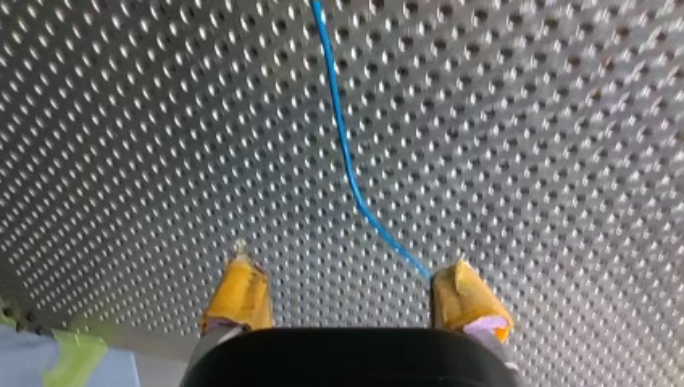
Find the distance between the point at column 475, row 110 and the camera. 32.4 centimeters
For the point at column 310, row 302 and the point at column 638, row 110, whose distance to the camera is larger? the point at column 310, row 302
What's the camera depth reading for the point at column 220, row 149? 38.0 centimeters
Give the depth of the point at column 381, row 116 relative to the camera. 33.9 centimeters
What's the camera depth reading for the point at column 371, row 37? 30.3 centimeters
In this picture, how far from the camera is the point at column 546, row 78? 30.2 centimeters
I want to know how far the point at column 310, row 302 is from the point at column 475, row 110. 26.2 centimeters
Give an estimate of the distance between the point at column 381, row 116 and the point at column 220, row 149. 13.1 centimeters
